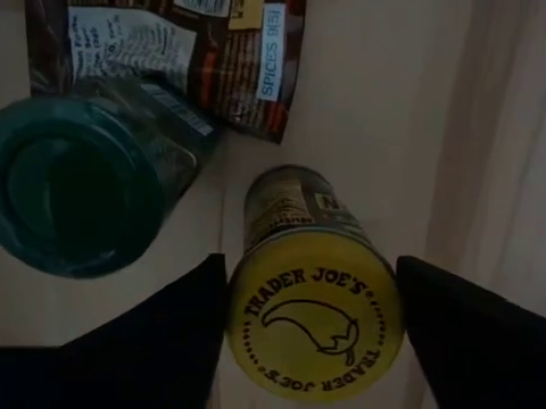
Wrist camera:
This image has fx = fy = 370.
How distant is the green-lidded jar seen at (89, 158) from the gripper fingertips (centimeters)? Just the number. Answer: 6.8
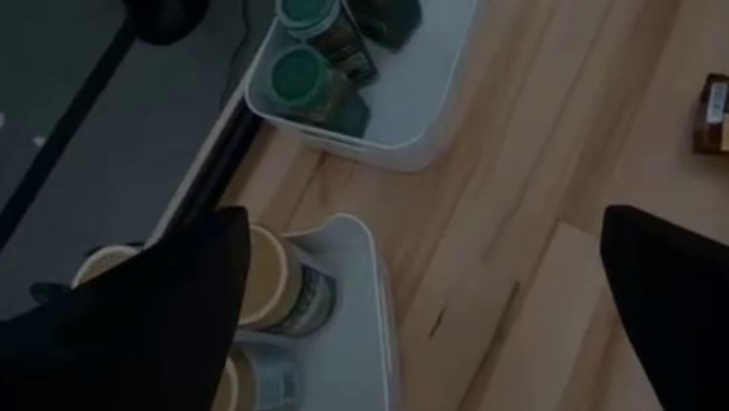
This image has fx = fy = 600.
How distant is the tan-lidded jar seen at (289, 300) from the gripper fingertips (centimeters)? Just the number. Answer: 25.3
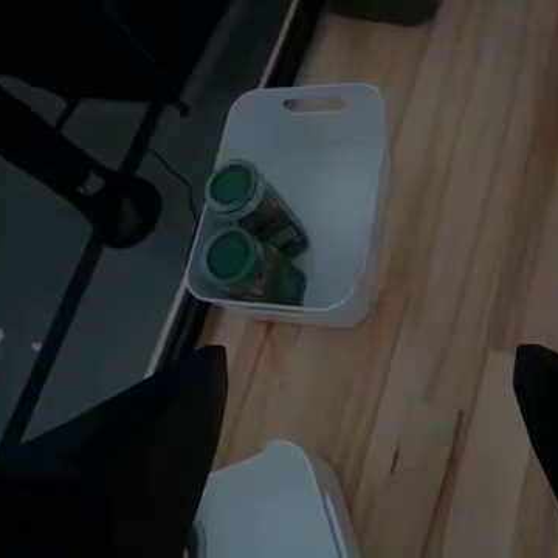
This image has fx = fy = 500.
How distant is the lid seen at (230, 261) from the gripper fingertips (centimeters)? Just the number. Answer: 25.7
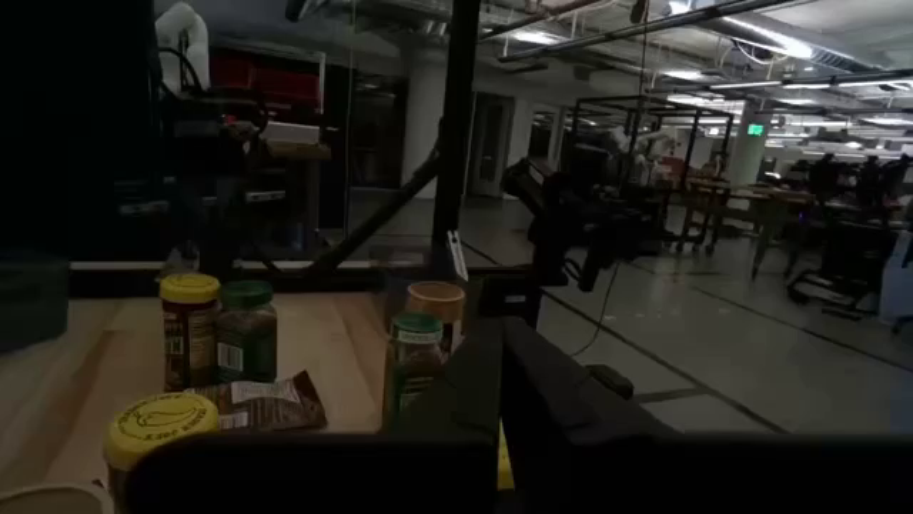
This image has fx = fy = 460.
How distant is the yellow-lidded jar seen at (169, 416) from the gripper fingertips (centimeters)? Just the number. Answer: 22.3
